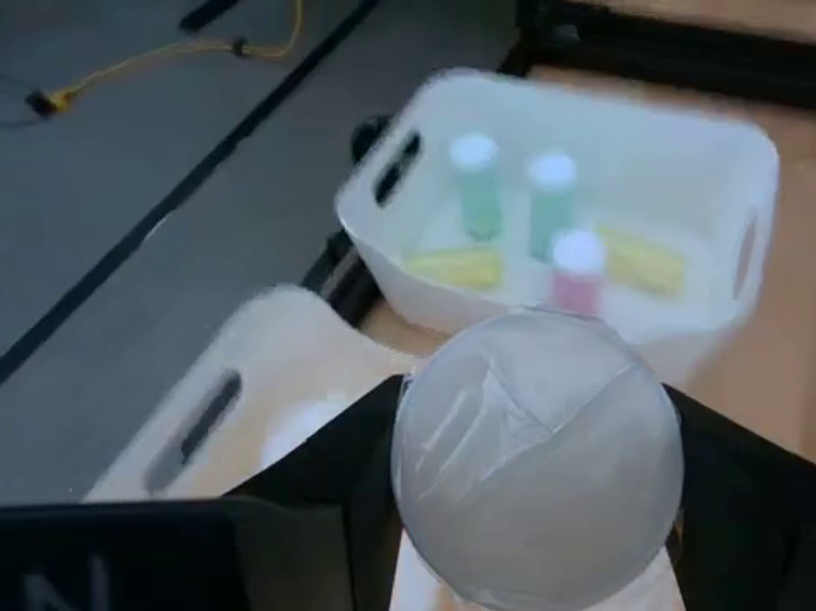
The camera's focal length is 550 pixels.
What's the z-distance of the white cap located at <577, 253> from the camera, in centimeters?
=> ~26.2 cm
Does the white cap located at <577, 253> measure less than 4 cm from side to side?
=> yes
